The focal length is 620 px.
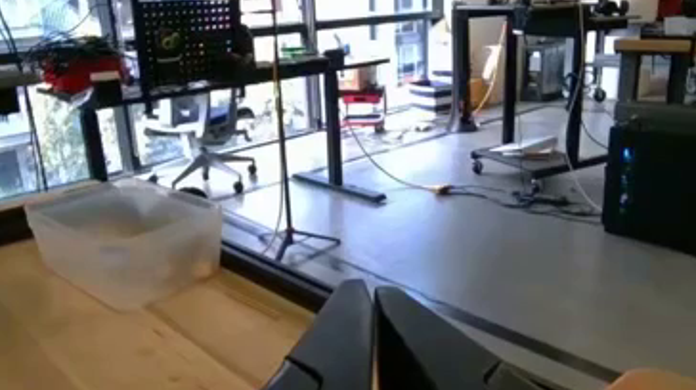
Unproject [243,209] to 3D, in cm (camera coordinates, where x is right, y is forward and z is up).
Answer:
(-56.0, 331.6, -7.8)

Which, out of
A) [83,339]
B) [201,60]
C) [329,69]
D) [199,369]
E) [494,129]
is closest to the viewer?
[199,369]

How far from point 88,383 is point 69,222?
269 mm

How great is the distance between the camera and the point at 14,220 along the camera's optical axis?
73.5 centimetres

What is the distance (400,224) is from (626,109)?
1.146 meters

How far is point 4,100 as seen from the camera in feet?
3.443

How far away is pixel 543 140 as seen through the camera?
3.624 metres

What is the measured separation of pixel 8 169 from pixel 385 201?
205.0cm

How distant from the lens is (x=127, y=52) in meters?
2.752

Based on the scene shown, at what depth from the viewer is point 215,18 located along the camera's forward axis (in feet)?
8.009

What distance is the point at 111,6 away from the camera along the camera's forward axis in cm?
360.6

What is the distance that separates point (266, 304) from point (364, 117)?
430.5 cm

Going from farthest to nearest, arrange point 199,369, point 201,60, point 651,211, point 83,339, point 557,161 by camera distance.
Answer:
1. point 557,161
2. point 651,211
3. point 201,60
4. point 83,339
5. point 199,369

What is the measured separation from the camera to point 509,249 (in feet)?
8.962

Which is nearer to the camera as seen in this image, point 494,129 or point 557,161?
point 557,161

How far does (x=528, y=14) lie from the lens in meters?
3.157

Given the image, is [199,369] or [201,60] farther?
[201,60]

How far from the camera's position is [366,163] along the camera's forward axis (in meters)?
4.054

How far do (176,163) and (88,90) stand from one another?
4.492 ft

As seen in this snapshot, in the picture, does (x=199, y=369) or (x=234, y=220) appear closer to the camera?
(x=199, y=369)

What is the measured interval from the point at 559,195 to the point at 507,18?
975 mm

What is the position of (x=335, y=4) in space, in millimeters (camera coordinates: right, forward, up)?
(-101, 4821, 1469)

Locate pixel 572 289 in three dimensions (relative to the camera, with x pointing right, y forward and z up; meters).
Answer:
(0.846, 2.371, -0.358)
